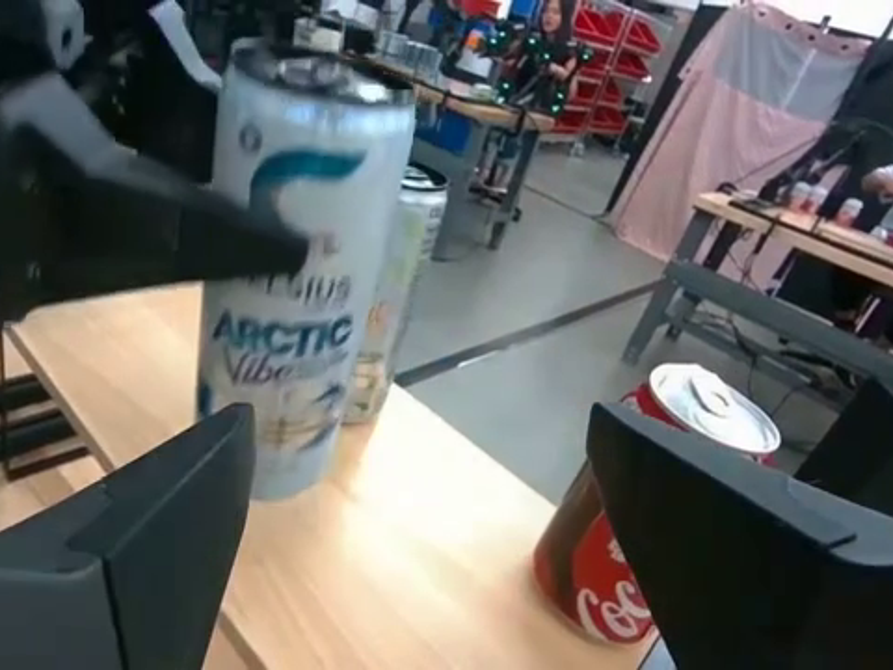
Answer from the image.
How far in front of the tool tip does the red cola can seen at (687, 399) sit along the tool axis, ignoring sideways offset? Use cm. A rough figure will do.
12 centimetres
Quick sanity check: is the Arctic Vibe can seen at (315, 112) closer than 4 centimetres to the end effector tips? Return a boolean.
false
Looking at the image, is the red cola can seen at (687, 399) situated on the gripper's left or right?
right
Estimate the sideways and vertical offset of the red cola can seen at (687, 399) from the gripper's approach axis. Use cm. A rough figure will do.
right by 11 centimetres, down by 6 centimetres
